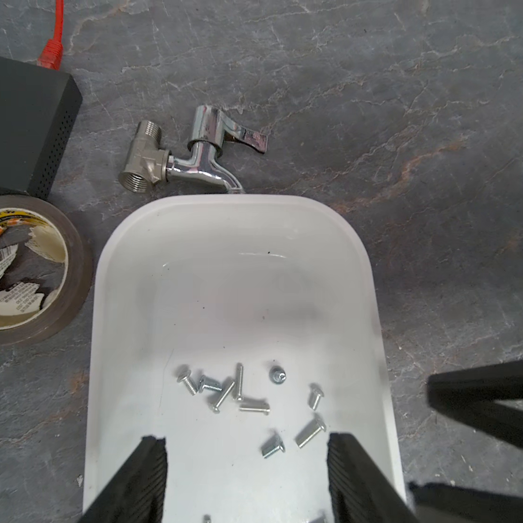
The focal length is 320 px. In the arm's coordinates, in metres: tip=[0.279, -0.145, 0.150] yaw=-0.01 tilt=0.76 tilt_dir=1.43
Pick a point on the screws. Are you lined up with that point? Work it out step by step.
Screws: at (239, 394)
Going straight down, the gripper lands at: (220, 408)
Offset right in the image: about 0.014 m
Offset up in the image: about 0.009 m
Image right, in the arm's axes = (cos(yaw), sin(yaw)) = (cos(-0.01), sin(-0.01)) = (1.000, -0.010)
Image up, in the arm's axes = (-sin(yaw), cos(yaw)) = (0.010, 1.000)
Move = offset right * image right + offset up * image up = 0.014 * (1.000, -0.010) + 0.009 * (0.010, 1.000) = (0.014, 0.009) m
New position = tip + move = (0.279, -0.145) + (0.014, 0.009) = (0.293, -0.136) m
Length of the move = sqrt(0.014^2 + 0.009^2) = 0.017 m
Lined up (within 0.02 m)? 0.017 < 0.02, so yes
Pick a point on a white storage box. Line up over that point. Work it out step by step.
White storage box: at (227, 294)
Going straight down, the gripper lands at: (220, 408)
Offset right in the image: about 0.004 m
Offset up in the image: about 0.077 m
Image right, in the arm's axes = (cos(yaw), sin(yaw)) = (cos(-0.01), sin(-0.01)) = (1.000, -0.010)
Image up, in the arm's axes = (-sin(yaw), cos(yaw)) = (0.010, 1.000)
Move = offset right * image right + offset up * image up = 0.004 * (1.000, -0.010) + 0.077 * (0.010, 1.000) = (0.005, 0.077) m
New position = tip + move = (0.279, -0.145) + (0.005, 0.077) = (0.284, -0.068) m
Length of the move = sqrt(0.005^2 + 0.077^2) = 0.077 m
Lined up to begin with (within 0.02 m)? 0.077 >= 0.02, so no
